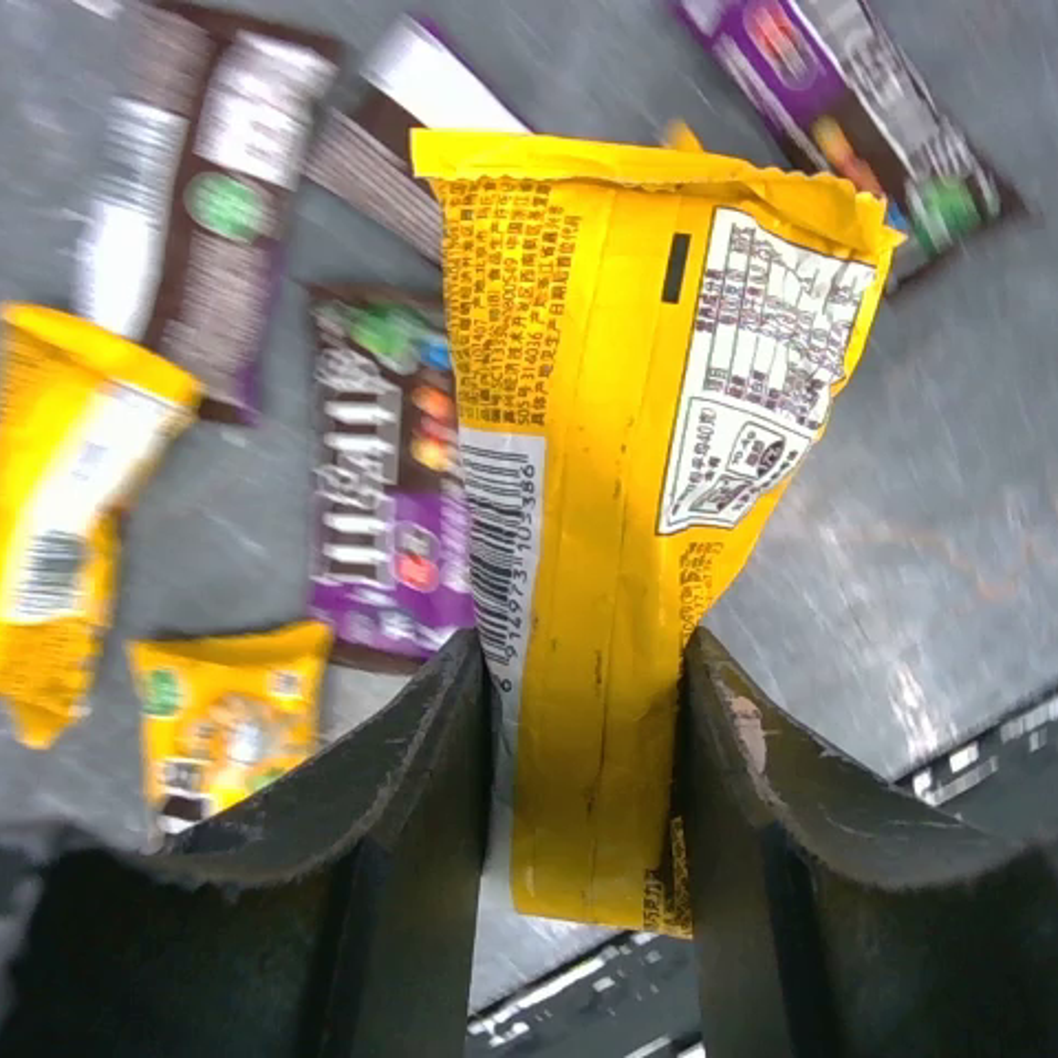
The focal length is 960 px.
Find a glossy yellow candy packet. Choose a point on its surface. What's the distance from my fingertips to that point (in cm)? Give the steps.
Where the fingertips would meet: at (582, 651), depth ~ 14.9 cm
Glossy yellow candy packet: at (225, 688), depth ~ 29.2 cm
Ahead = object depth - fingertip depth = 29.2 - 14.9 = 14.3 cm
Right of the fingertips ~ -11.1 cm
Down from the fingertips ~ 3.0 cm
Total distance = sqrt(ahead**2 + right**2 + down**2) = sqrt(14.3**2 + (-11.1)**2 + 3.0**2) = 18.3 cm
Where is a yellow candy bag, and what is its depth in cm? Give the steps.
Pixel: (660, 274)
Opposite edges: (587, 920), (659, 147)
Span in pixels = sqrt((659 - 587)**2 + (920 - 147)**2) = 776 px
Real span ~ 10.2 cm
Depth = focal length * real span / span in pixels = 960 * 10.2 / 776 = 12.6 cm
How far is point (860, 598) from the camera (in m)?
0.324
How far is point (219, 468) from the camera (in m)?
0.310
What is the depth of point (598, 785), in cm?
12.7
